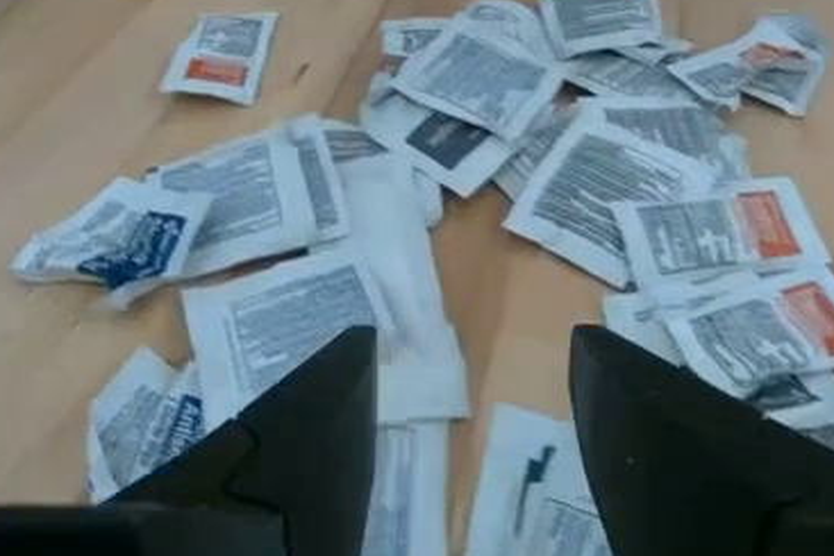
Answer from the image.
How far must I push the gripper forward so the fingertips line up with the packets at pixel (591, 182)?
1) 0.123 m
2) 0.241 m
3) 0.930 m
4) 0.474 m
1)
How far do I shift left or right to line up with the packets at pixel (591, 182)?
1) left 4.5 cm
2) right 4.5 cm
2)
